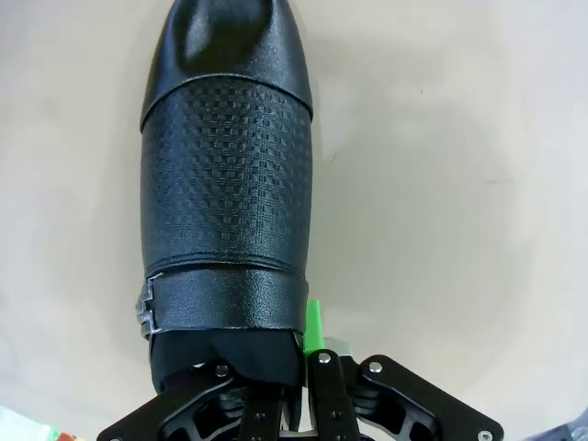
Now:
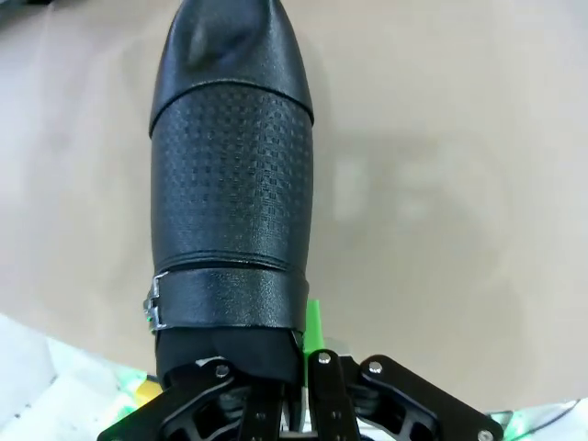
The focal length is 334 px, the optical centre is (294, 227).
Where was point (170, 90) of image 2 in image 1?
moved
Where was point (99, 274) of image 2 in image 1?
out of view
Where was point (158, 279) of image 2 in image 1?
on the gripper
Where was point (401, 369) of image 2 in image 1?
on the gripper
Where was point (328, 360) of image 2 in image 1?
on the gripper
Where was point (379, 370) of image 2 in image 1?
on the gripper
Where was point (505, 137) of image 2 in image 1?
hidden
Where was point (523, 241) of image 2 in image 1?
hidden
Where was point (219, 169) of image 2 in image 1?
moved
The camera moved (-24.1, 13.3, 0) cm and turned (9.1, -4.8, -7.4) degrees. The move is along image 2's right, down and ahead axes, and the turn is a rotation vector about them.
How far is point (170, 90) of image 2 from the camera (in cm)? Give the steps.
Same point in image 1: it moved, so can't triangulate
Depth by eye ≈ 11.5 cm
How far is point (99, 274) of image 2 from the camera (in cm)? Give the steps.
Same point in image 1: out of view, so can't triangulate
Depth by eye ≈ 28.5 cm
